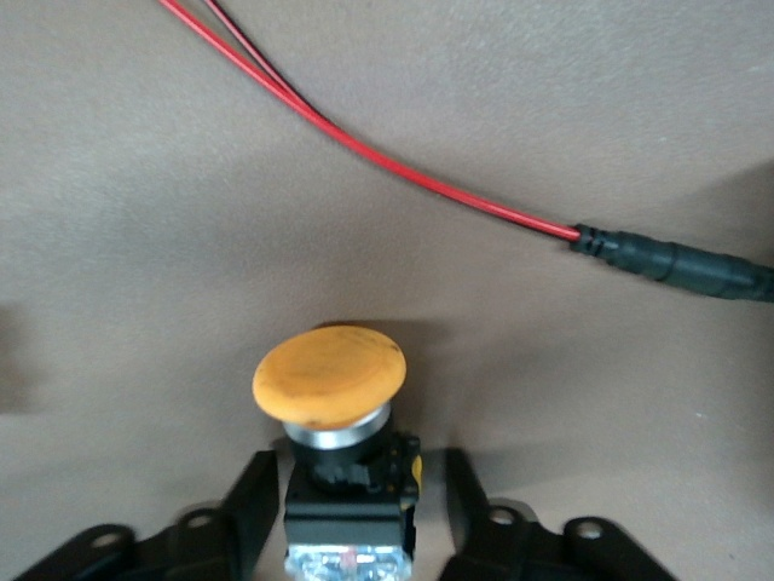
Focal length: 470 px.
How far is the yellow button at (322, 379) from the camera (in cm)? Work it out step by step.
Actual span ≈ 3.6 cm
Edge pixels: (264, 409), (395, 344)
Span in pixels = sqrt((395 - 264)^2 + (409 - 344)^2) = 146 px
Distance from the camera = focal length * actual span / span in pixels = 470 * 3.6 / 146 = 11.6 cm
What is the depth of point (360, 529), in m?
0.121
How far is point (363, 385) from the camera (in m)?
0.111
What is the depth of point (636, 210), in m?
0.117
